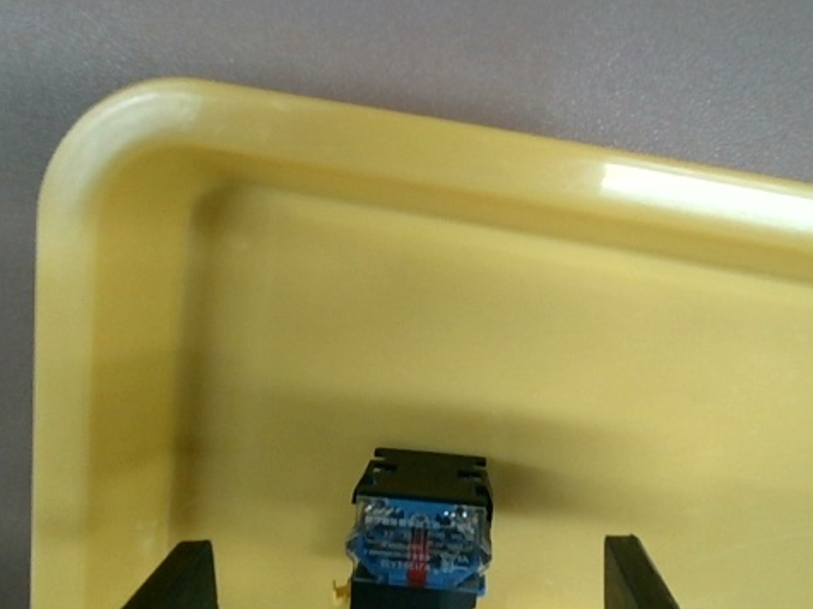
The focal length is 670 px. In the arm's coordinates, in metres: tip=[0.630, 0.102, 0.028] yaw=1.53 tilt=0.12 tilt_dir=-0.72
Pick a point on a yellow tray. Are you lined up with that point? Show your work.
Yellow tray: pixel (736, 368)
Spot straight below the gripper: (411, 549)
Gap right in the picture: about 0.086 m
Gap up in the picture: about 0.039 m
Picture right, in the arm's axes = (cos(yaw), sin(yaw)) = (cos(1.53), sin(1.53)) = (0.041, 0.999)
Picture up, in the arm's axes = (-sin(yaw), cos(yaw)) = (-0.999, 0.041)
Move = gap right * picture right + gap up * picture up = 0.086 * (0.041, 0.999) + 0.039 * (-0.999, 0.041) = (-0.035, 0.088) m
New position = tip + move = (0.630, 0.102) + (-0.035, 0.088) = (0.595, 0.190) m
Length of the move = sqrt((-0.035)^2 + 0.088^2) = 0.095 m
Lined up (within 0.02 m)? 0.095 >= 0.02, so no
